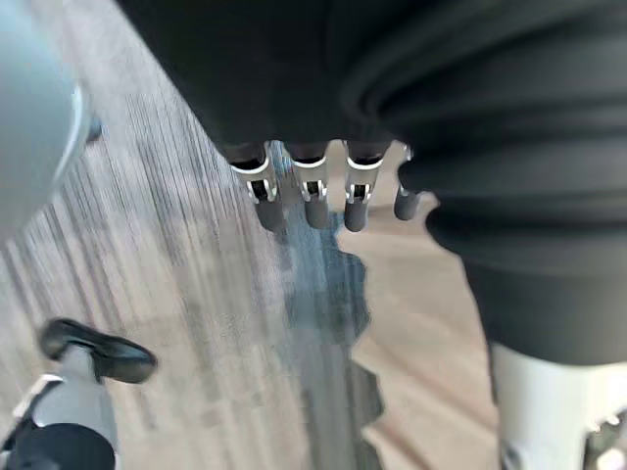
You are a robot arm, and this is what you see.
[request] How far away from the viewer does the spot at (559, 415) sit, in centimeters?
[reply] Close to 8.3 cm.
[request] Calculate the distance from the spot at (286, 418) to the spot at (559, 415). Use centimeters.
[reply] Roughly 84.2 cm.
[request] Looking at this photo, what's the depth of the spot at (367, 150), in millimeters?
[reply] Somewhere near 115 mm.
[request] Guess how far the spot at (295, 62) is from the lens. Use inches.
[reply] Depth: 2.5 in.
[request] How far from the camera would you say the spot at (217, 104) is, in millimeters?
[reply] Estimated at 79 mm.
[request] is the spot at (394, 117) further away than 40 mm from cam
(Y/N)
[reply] Y
